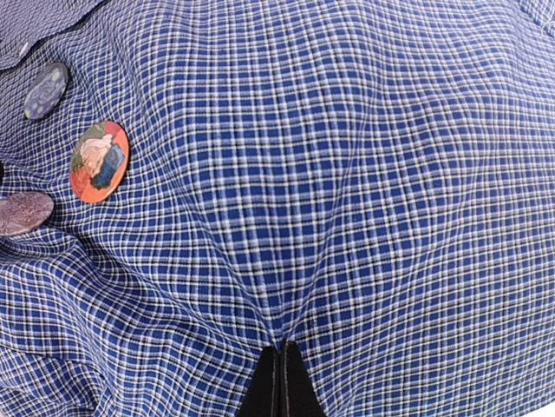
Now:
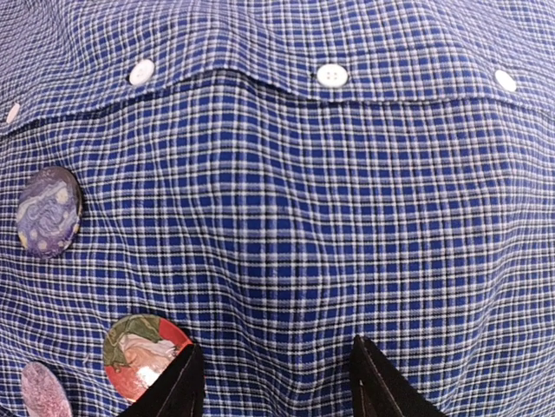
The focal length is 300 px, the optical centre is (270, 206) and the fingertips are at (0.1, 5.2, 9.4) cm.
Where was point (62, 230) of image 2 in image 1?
[54, 94]
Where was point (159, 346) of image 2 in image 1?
[103, 140]
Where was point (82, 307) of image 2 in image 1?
[62, 141]
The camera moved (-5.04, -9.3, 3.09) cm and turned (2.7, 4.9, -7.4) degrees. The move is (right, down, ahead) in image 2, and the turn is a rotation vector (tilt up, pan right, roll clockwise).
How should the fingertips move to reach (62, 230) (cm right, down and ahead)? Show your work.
In image 1: (54, 94)
Lens distortion: too large to triangulate
Depth ≈ 10.9 cm
Right of the camera ≈ -9.1 cm
Down from the camera ≈ 1.1 cm
Offset = (right, down, depth) - fingertips = (-9.1, 1.1, 10.9) - (0.1, 5.2, 9.4) = (-9.2, -4.1, 1.5) cm
Between the fingers? no
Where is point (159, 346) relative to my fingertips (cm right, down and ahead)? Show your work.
In image 1: (103, 140)
Lens distortion: too large to triangulate
Depth ≈ 10.1 cm
Right of the camera ≈ -4.2 cm
Down from the camera ≈ 5.4 cm
Offset = (right, down, depth) - fingertips = (-4.2, 5.4, 10.1) - (0.1, 5.2, 9.4) = (-4.3, 0.2, 0.7) cm
Between the fingers? maybe
